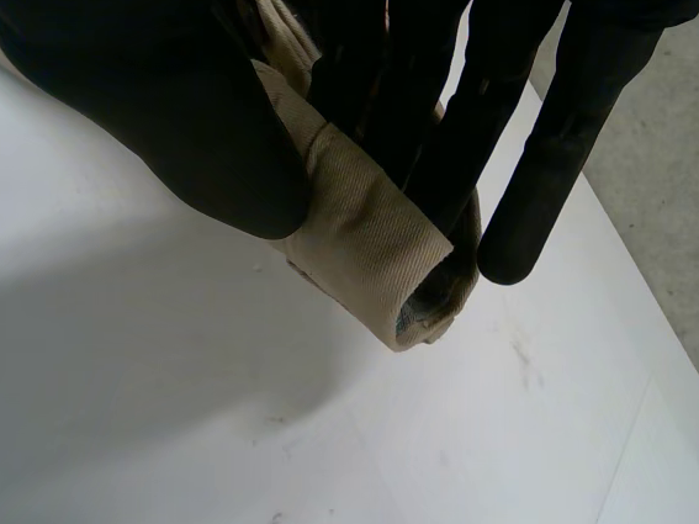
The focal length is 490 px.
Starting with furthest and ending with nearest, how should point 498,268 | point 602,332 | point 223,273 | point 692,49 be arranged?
point 692,49
point 602,332
point 223,273
point 498,268

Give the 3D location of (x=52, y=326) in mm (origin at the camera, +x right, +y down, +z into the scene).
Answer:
(-91, 20, 149)

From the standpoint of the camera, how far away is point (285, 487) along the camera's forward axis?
0.578 ft

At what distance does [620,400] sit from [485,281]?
18.1 centimetres

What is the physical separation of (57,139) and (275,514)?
15.4cm

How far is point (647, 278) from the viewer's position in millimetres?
611

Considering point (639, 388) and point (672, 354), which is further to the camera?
point (672, 354)

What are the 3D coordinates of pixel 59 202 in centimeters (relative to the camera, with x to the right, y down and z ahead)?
(-9.8, -2.0, 16.6)

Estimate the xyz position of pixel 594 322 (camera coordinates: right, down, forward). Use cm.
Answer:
(22.1, 5.5, 43.2)

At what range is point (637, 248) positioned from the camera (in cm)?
61.0

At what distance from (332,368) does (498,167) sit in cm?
29.1

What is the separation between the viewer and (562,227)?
47.9 cm

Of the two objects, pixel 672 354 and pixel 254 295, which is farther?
pixel 672 354

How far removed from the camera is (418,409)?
237 mm

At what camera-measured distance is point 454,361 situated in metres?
0.271

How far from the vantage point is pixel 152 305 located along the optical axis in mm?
173

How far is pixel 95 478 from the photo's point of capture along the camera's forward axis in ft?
0.459

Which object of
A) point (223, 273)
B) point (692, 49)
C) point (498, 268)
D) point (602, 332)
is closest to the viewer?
point (498, 268)

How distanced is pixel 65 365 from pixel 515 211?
13.7 centimetres

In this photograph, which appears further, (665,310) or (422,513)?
(665,310)

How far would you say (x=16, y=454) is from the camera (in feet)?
0.429

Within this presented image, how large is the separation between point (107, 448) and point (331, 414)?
8.7 cm
